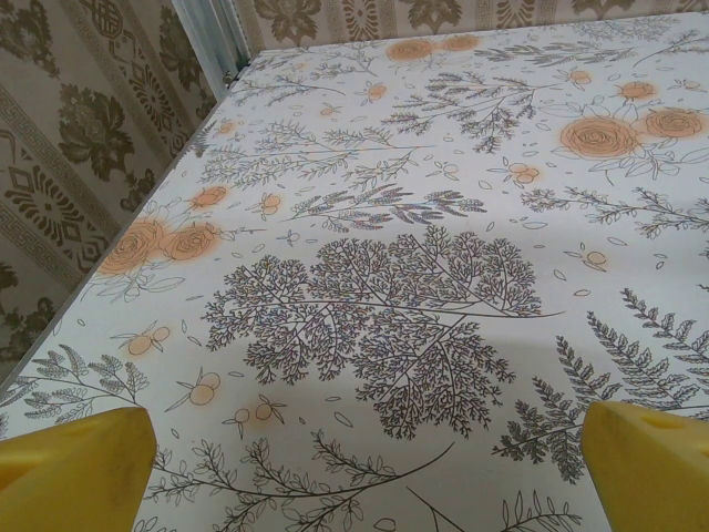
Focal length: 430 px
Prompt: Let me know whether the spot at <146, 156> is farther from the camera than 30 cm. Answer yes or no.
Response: Yes

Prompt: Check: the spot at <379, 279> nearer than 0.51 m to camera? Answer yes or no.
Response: Yes

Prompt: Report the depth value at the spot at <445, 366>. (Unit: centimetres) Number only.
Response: 17.2

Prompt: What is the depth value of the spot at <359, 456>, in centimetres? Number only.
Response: 15.6

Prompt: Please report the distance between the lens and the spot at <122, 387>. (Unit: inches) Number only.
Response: 7.6

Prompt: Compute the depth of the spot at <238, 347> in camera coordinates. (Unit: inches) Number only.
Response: 7.7

